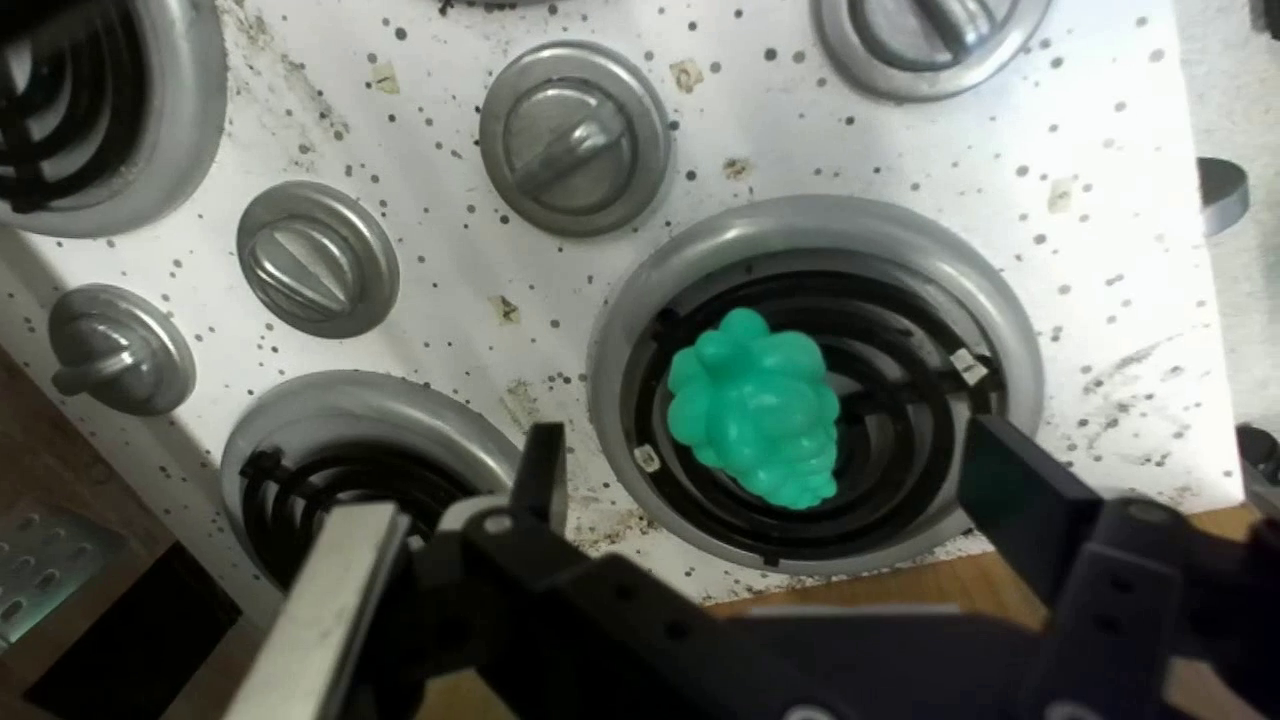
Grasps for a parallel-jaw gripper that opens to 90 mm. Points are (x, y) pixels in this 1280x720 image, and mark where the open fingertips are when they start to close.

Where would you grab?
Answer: [[756, 247], [799, 529]]

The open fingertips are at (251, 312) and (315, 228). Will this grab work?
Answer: Yes

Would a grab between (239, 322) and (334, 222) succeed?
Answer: Yes

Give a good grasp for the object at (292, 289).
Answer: [[259, 300], [306, 243]]

